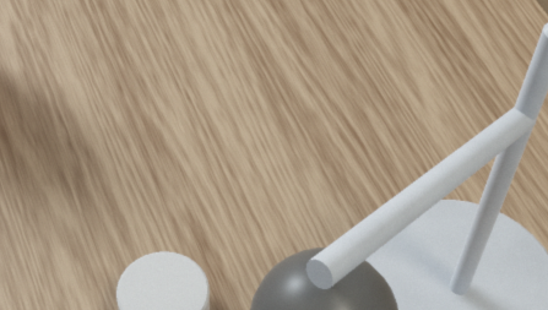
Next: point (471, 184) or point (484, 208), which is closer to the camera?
Looks like point (484, 208).

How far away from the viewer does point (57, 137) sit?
Estimated at 74.5 cm.

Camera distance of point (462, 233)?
69.6 cm.

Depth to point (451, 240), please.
Maybe 69.2 cm.

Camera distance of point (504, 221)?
Around 70.4 cm.

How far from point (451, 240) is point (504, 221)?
~4.1 cm

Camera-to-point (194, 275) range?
It's roughly 65.1 cm from the lens.

